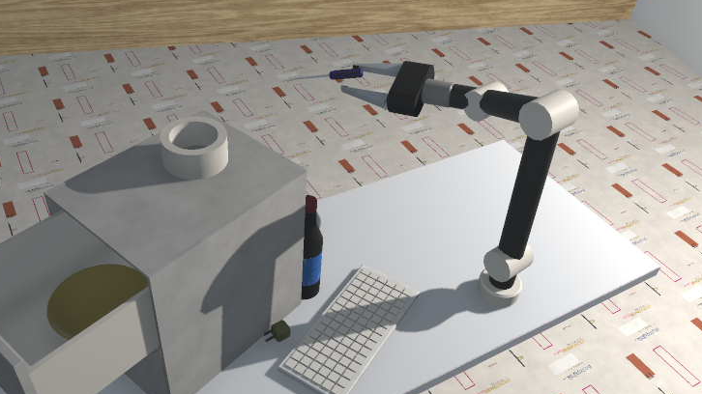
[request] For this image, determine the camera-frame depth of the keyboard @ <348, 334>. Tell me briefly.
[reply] Roughly 47.1 inches.
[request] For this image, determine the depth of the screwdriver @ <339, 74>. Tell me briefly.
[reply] Roughly 57.1 inches.
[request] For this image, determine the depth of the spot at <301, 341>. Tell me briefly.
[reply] Roughly 46.4 inches.
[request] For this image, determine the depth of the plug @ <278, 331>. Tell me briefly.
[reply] Roughly 46.2 inches.
